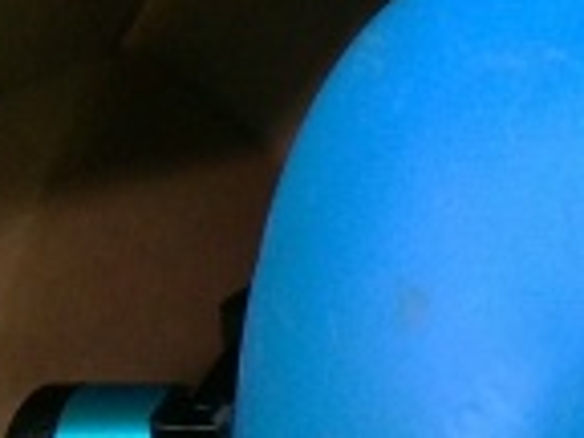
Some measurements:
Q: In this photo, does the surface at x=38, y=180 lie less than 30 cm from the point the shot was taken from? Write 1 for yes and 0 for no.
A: 1
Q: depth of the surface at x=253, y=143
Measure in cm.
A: 22.1 cm
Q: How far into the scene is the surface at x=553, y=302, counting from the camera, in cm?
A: 6.4 cm
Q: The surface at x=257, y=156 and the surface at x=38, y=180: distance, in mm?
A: 78 mm
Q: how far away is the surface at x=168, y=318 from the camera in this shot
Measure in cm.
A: 13.9 cm
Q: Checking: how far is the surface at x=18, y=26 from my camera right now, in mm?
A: 145 mm
